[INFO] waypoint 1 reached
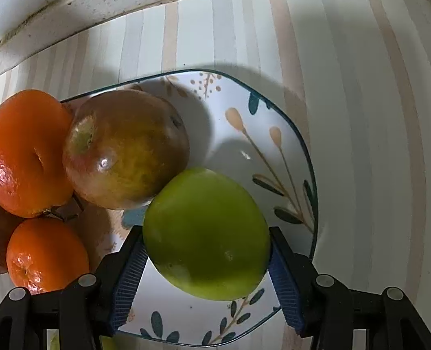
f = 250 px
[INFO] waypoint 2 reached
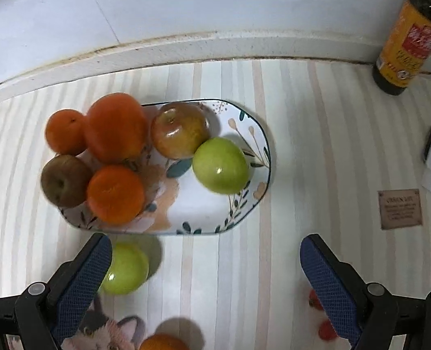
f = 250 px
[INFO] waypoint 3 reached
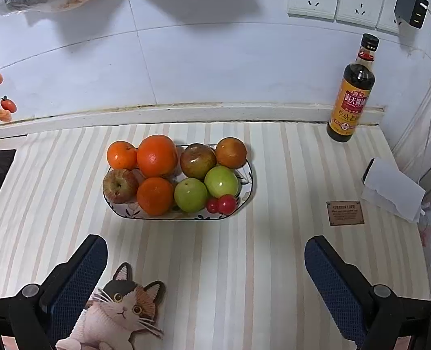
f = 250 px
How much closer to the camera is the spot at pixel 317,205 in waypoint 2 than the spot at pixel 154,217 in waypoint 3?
0.142m

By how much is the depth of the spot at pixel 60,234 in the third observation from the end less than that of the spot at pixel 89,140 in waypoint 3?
0.421m

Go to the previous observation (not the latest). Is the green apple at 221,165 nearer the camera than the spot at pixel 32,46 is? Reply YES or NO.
YES

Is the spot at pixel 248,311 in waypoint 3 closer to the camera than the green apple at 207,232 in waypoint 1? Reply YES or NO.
NO

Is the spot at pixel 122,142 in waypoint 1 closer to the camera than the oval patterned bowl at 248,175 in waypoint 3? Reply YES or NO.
YES

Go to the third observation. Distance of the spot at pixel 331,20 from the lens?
about 0.346m

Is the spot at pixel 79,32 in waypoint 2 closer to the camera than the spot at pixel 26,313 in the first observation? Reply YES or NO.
NO

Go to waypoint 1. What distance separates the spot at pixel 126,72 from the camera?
about 0.176m

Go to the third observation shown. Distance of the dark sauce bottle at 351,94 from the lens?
about 0.407m

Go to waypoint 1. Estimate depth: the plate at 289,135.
about 0.118m

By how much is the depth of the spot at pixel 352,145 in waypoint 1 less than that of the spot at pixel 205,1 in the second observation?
0.122m

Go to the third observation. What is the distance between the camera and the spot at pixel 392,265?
about 0.355m

